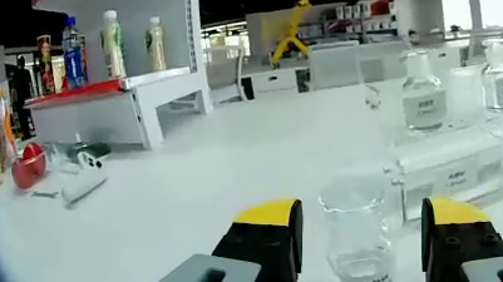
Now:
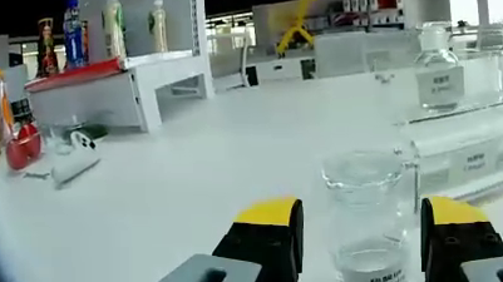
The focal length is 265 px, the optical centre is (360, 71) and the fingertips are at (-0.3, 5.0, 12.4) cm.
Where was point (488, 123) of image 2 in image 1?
[471, 141]
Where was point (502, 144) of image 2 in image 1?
[482, 161]
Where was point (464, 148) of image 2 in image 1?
[448, 165]
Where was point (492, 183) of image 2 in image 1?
[476, 195]
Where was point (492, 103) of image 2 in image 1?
[474, 122]
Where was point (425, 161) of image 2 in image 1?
[411, 178]
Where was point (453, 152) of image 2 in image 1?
[437, 168]
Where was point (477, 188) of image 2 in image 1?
[463, 199]
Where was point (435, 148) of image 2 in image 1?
[421, 165]
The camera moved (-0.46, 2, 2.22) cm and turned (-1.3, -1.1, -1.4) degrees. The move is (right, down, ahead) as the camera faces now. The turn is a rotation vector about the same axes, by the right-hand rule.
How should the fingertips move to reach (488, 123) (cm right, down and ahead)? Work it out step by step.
In image 1: (471, 141)
Lens distortion: too large to triangulate
Depth ≈ 22.8 cm
Right of the camera ≈ 12.2 cm
Down from the camera ≈ 5.0 cm
Offset = (right, down, depth) − fingertips = (12.2, 5.0, 22.8) − (-0.3, 5.0, 12.4) = (12.5, 0.0, 10.4) cm
Would the fingertips close on that exact spot? no
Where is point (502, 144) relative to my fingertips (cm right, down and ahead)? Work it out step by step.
In image 1: (482, 161)
Lens distortion: too large to triangulate
Depth ≈ 21.1 cm
Right of the camera ≈ 13.0 cm
Down from the camera ≈ 6.8 cm
Offset = (right, down, depth) − fingertips = (13.0, 6.8, 21.1) − (-0.3, 5.0, 12.4) = (13.3, 1.8, 8.7) cm
Would the fingertips close on that exact spot? no
